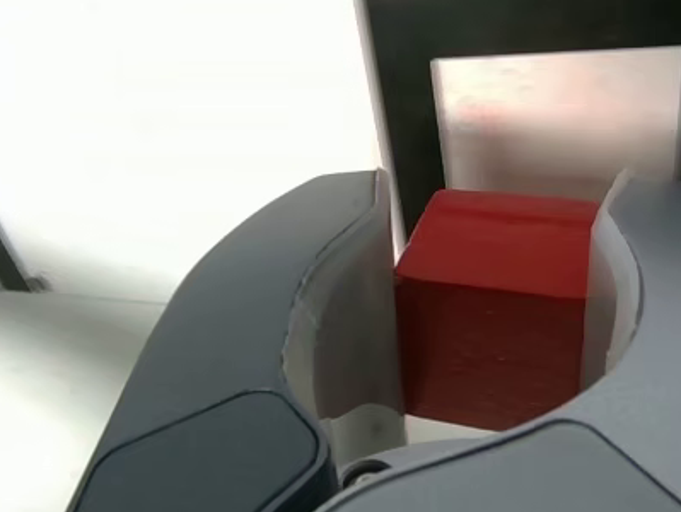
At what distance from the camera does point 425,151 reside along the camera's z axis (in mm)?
188

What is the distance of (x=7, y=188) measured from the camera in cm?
26.0

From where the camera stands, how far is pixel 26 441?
0.380 m

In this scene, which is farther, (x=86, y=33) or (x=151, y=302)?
(x=151, y=302)

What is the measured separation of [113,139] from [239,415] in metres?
0.173

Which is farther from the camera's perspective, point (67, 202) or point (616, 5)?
point (67, 202)

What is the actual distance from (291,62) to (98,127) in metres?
0.078

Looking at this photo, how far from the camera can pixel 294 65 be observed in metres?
0.187

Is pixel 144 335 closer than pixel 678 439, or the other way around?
pixel 678 439

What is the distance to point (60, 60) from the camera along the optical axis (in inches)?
8.49

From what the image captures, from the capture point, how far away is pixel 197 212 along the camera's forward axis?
23.3 centimetres

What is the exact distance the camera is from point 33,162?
0.247 metres

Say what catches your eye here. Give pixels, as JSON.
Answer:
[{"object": "red cube", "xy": [499, 309]}]

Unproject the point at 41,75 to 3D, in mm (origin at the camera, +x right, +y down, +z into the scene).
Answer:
(-97, -59, 222)

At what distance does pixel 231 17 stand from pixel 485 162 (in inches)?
3.19

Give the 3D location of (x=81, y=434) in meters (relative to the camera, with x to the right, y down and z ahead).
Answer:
(-0.133, 0.091, 0.354)

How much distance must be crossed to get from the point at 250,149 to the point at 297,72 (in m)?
0.033

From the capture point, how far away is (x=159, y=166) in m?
0.226
